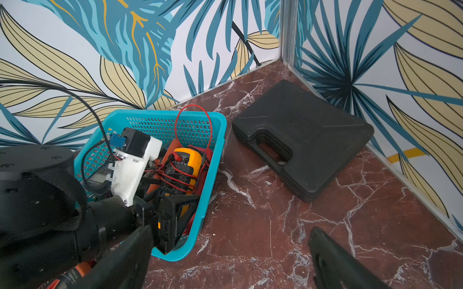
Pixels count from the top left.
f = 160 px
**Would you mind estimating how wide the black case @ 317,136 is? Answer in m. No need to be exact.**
0.23

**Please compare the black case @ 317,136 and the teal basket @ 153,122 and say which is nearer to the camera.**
black case

